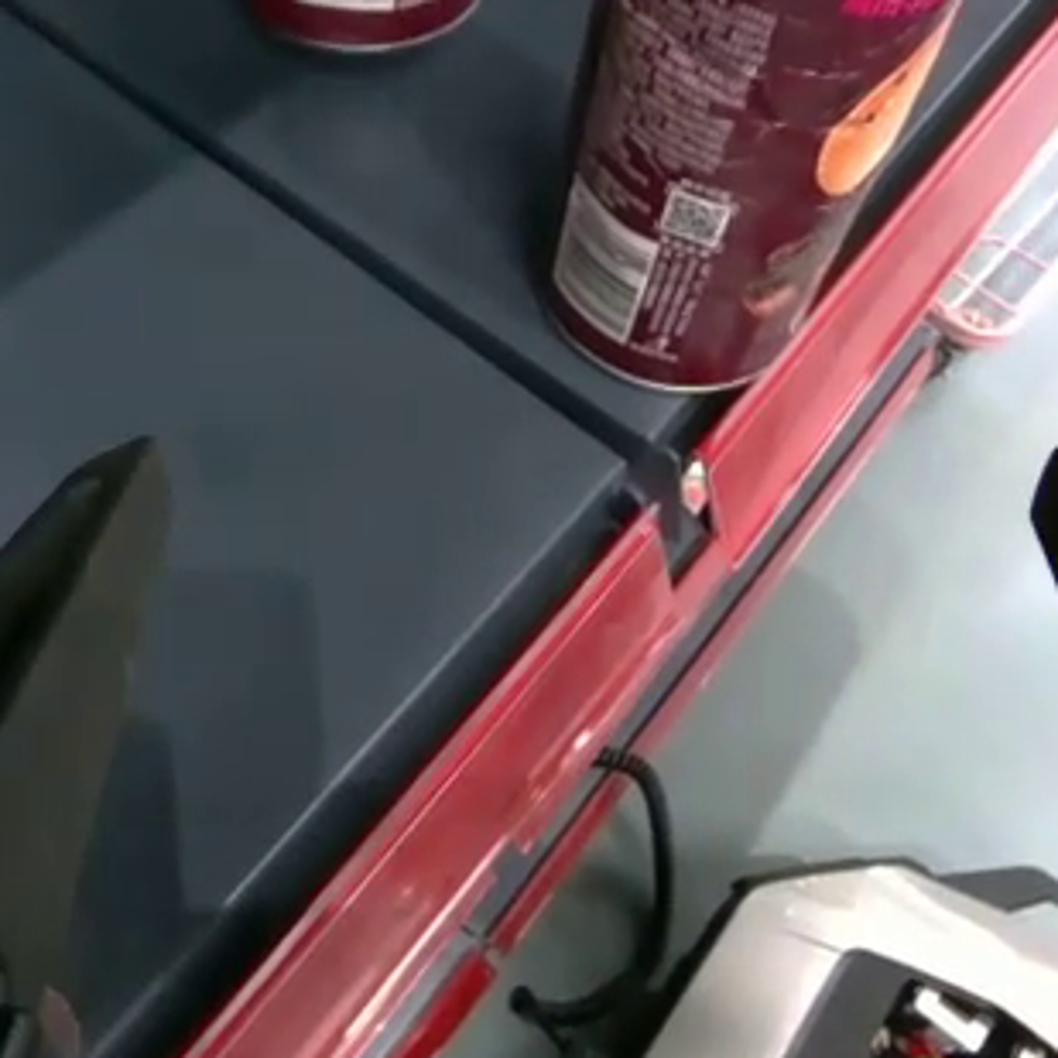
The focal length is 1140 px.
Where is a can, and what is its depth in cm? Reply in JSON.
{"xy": [775, 15], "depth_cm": 18.6}
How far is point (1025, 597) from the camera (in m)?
1.317
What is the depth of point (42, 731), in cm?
9.5
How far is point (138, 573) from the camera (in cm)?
12.0
